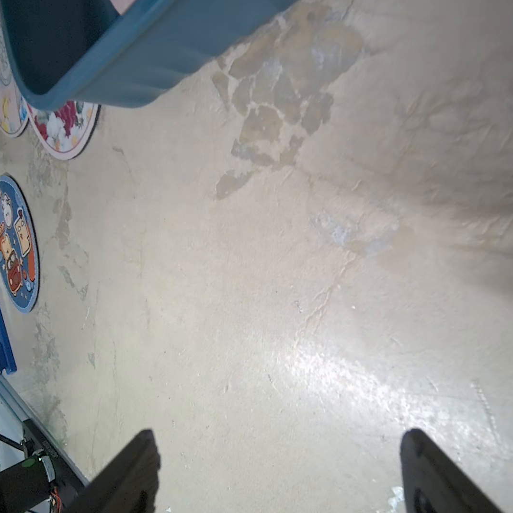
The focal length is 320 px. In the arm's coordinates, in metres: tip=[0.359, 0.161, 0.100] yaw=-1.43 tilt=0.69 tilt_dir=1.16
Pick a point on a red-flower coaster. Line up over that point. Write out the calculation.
Red-flower coaster: pixel (64, 129)
Where the gripper would land: (380, 357)
Error right in the picture: about -0.325 m
Error up in the picture: about 0.152 m
Picture right, in the arm's axes = (cos(yaw), sin(yaw)) = (cos(-1.43), sin(-1.43)) = (0.140, -0.990)
Picture up, in the arm's axes = (-sin(yaw), cos(yaw)) = (0.990, 0.140)
Move = error right * picture right + error up * picture up = -0.325 * (0.140, -0.990) + 0.152 * (0.990, 0.140) = (0.105, 0.343) m
Goal = tip + move = (0.359, 0.161) + (0.105, 0.343) = (0.464, 0.504) m
Length of the move = sqrt(0.105^2 + 0.343^2) = 0.359 m
Lined up before the move (within 0.02 m)? 0.359 >= 0.02, so no
